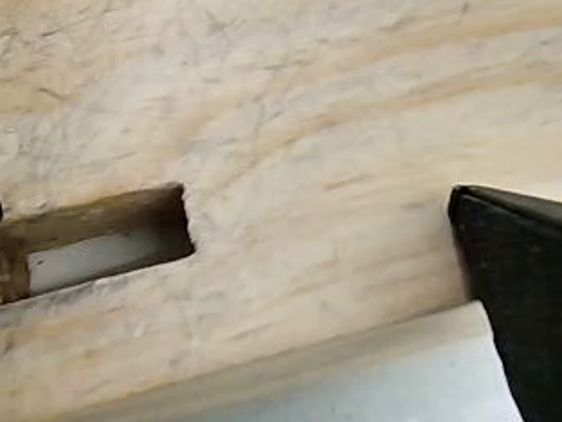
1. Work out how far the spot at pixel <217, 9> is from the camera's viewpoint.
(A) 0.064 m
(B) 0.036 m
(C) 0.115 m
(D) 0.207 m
C
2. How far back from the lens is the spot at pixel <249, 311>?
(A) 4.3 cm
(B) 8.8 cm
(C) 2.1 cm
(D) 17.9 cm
B
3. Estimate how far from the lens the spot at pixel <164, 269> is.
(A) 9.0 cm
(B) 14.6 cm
A
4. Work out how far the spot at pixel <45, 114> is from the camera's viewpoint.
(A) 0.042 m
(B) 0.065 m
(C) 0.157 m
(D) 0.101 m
D
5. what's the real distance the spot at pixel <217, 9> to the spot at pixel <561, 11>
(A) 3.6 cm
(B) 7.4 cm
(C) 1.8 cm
B
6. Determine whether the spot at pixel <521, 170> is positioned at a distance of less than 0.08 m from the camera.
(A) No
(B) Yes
A
